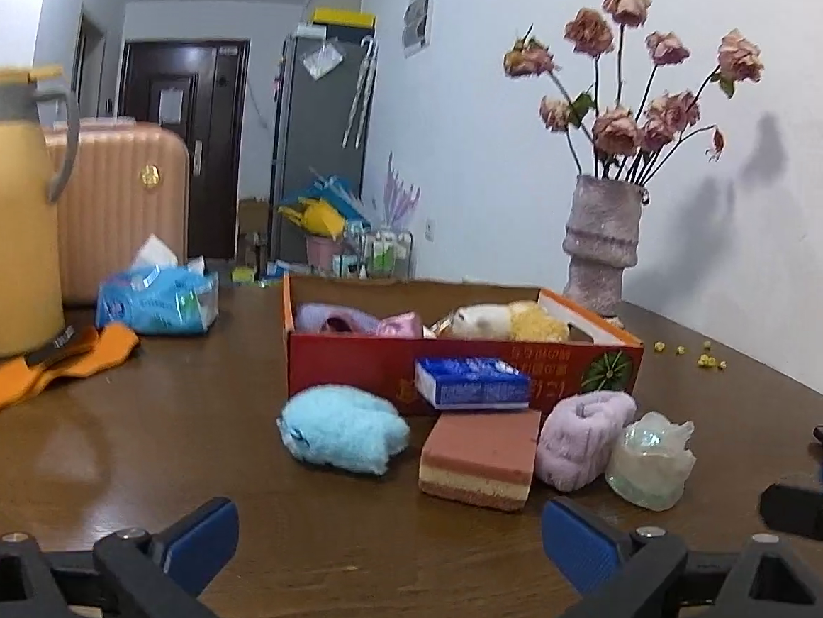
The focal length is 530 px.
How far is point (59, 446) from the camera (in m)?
0.323
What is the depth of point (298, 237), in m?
3.131
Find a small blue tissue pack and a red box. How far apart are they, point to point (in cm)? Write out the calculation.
Small blue tissue pack: at (448, 382), depth ~ 36.1 cm
Red box: at (601, 356), depth ~ 44.4 cm
Difference across the image ~ 14.8 cm
Depth difference = 44.4 - 36.1 = 8.3 cm
Distance = sqrt(difference across the image**2 + depth difference**2) = sqrt(14.8**2 + 8.3**2) = 17.0 cm
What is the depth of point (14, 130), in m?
0.394
